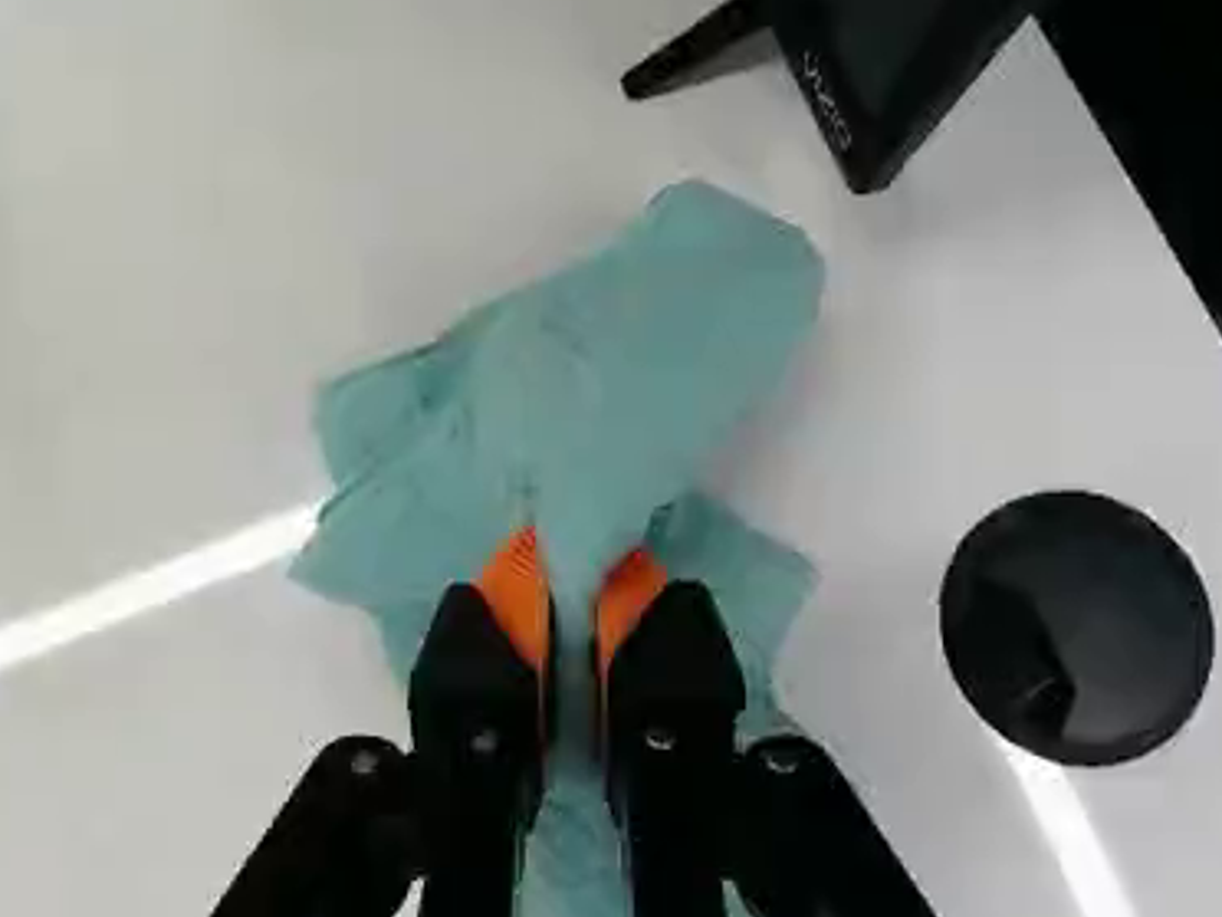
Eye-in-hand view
The z-distance from the camera to the round black disc is 26.2 centimeters.
The real-world width of the round black disc is close to 9.1 centimeters.
